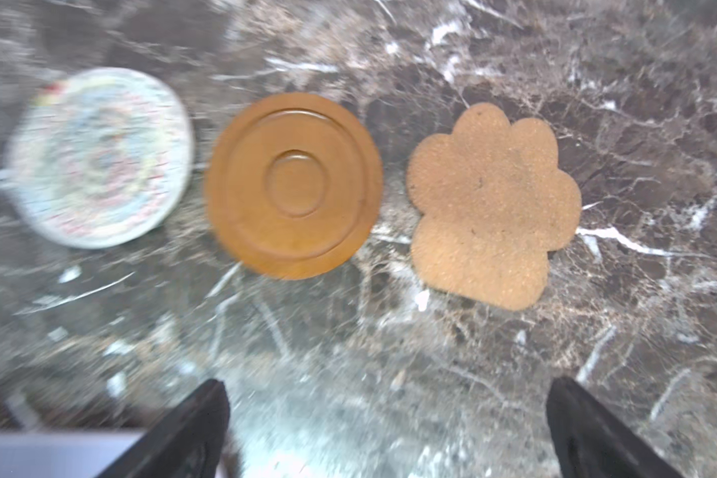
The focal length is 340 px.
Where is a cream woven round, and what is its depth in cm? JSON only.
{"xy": [100, 157], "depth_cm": 20.9}
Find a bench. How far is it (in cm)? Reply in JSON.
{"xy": [639, 346], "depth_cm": 22.5}
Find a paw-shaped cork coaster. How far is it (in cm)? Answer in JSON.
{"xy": [492, 210], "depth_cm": 22.2}
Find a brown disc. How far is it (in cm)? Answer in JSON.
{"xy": [294, 186], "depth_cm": 21.5}
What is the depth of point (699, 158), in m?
0.243
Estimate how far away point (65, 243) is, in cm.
20.8
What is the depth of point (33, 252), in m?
0.206
